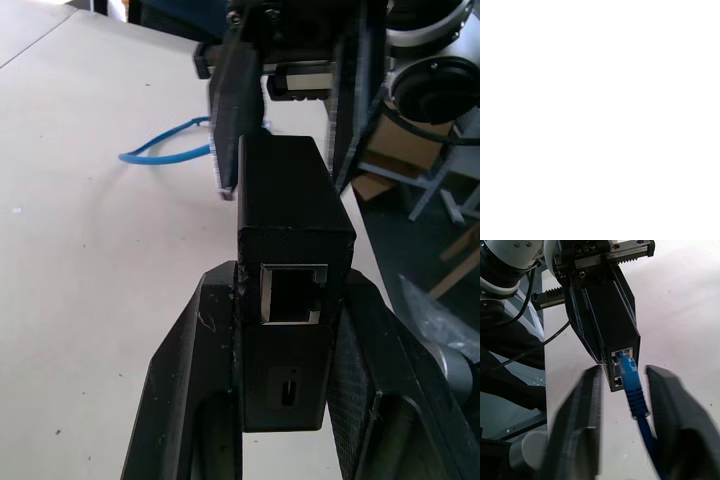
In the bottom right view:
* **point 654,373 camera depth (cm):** 8.9
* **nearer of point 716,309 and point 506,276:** point 506,276
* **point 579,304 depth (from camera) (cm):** 11.8
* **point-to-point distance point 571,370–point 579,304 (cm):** 18.1
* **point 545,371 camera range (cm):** 31.5
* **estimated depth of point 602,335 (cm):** 10.1
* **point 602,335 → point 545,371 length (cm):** 23.2
